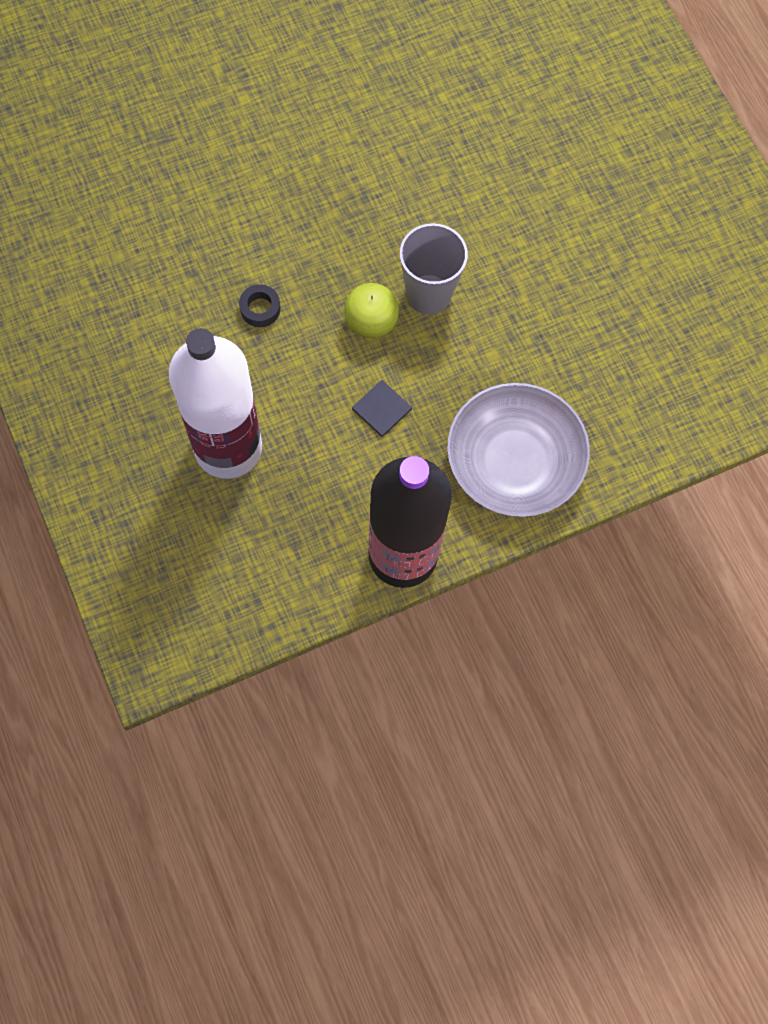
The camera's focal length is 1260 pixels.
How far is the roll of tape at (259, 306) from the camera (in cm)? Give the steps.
Physical size: about 5.9 cm
Edge pixels: (255, 285), (264, 326)
Apparent size = sqrt((264 - 255)^2 + (326 - 285)^2) = 42 px
Depth = focal length * physical size / apparent size = 1260 * 5.9 / 42 = 177.0 cm
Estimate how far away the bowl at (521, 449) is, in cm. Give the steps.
Physical size: about 17.9 cm
Edge pixels: (448, 449), (589, 449)
Apparent size = 589 - 448 = 141 px
Depth = focal length * physical size / apparent size = 1260 * 17.9 / 141 = 160.0 cm
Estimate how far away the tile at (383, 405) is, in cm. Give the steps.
Physical size: about 5.6 cm
Edge pixels: (367, 422), (396, 393)
Apparent size = sqrt((396 - 367)^2 + (422 - 393)^2) = 41 px
Depth = focal length * physical size / apparent size = 1260 * 5.6 / 41 = 172.1 cm
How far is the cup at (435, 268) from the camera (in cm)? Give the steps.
Physical size: about 11.8 cm
Edge pixels: (429, 224), (442, 310)
Apparent size = sqrt((442 - 429)^2 + (310 - 224)^2) = 87 px
Depth = focal length * physical size / apparent size = 1260 * 11.8 / 87 = 170.9 cm
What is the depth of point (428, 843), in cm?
225.8
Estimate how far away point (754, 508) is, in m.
2.47
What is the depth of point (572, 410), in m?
1.61
